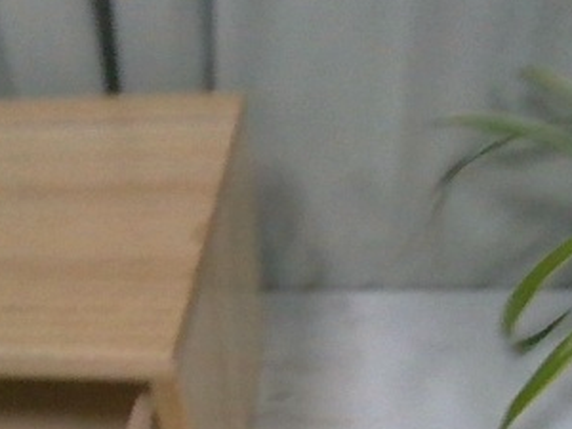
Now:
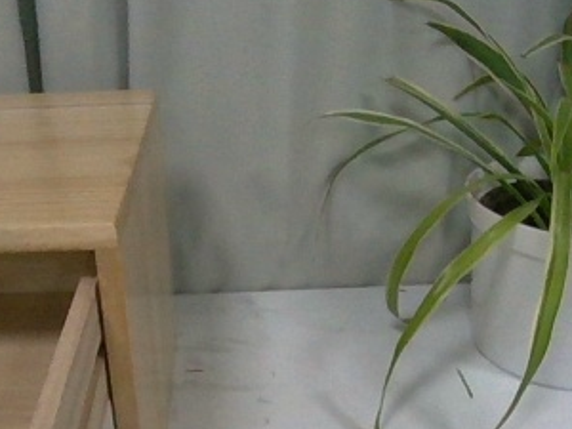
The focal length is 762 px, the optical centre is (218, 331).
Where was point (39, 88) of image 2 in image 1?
[114, 83]
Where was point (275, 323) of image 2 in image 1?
[372, 336]
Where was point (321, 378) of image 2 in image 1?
[419, 415]
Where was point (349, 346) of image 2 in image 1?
[455, 372]
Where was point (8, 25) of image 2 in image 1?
[80, 16]
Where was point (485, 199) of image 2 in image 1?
out of view
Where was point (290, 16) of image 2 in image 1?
out of view
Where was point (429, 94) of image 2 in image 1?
out of view
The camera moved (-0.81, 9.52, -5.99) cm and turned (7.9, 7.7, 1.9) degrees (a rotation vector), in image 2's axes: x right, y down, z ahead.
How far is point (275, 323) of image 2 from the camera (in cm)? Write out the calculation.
Same point in image 1: (372, 336)
Lens distortion: small
Corrected for the turn = (372, 336) rotated by (-7.9, -7.7, -1.9) degrees = (270, 438)
Disparity in y = 438 - 323 = 115 px
Pixels from centre = 438 - 331 = 107 px
Depth = (focal length · move down - pixels from centre · move ahead) / disparity = (762 · 9.52 - 107 · (-5.99)) / 115 = (7254.24 - (-640.93)) / 115 = 7895.17 / 115 = 68.7 cm
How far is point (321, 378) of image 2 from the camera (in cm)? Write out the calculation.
Same point in image 1: (419, 415)
Lens distortion: small
Corrected for the turn = (419, 415) rotated by (-7.9, -7.7, -1.9) degrees = (320, 515)
Disparity in y = 515 - 378 = 137 px
Pixels from centre = 515 - 331 = 184 px
Depth = (focal length · move down - pixels from centre · move ahead) / disparity = (762 · 9.52 - 184 · (-5.99)) / 137 = (7254.24 - (-1102.16)) / 137 = 8356.4 / 137 = 61.0 cm
